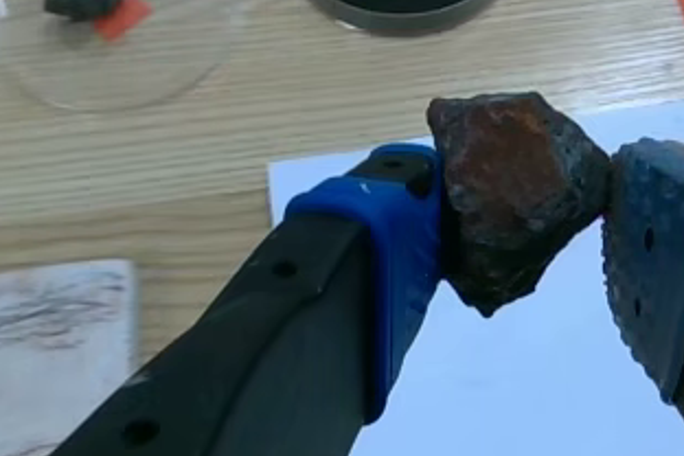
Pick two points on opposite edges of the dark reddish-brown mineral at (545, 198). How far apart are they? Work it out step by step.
Physical span ≈ 2.3 cm
Opposite edges: (448, 208), (607, 192)
Span in the image = √((607 - 448)² + (208 - 192)²) = 160 px
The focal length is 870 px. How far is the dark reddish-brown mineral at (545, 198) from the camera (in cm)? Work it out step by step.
Distance from the camera = focal length × physical span / span in the image = 870 × 2.3 / 160 = 12.5 cm
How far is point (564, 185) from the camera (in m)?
0.12
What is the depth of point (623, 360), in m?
0.27
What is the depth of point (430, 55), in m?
0.32
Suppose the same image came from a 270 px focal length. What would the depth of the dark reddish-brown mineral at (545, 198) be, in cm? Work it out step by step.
Distance from the camera = focal length × physical span / span in the image = 270 × 2.3 / 160 = 3.9 cm
